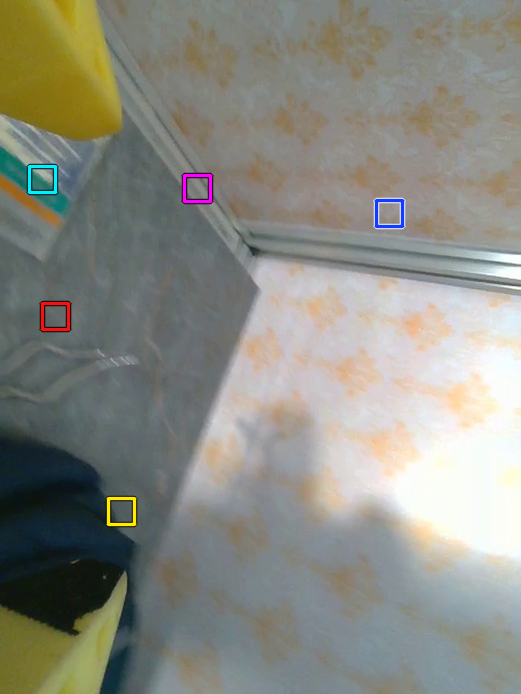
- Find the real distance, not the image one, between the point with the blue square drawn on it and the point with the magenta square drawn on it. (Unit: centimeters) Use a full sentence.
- Going straight from the point with the blue square drawn on it to the point with the magenta square drawn on it covers 21.1 cm.
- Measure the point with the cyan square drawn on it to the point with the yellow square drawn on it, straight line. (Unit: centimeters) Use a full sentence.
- The Euclidean distance from the point with the cyan square drawn on it to the point with the yellow square drawn on it measures 31.4 cm.
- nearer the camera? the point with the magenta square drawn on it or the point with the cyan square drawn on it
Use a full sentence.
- Between the point with the cyan square drawn on it and the point with the magenta square drawn on it, the nearer to the camera turns out to be the point with the cyan square drawn on it.
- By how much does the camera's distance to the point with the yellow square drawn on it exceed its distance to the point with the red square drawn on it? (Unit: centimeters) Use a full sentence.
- Seen from the camera, the point with the yellow square drawn on it lies further off than the point with the red square drawn on it by about 11.1 cm.
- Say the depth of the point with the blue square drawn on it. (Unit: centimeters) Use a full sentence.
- The estimated depth of the point with the blue square drawn on it from the camera is 46.7 cm.
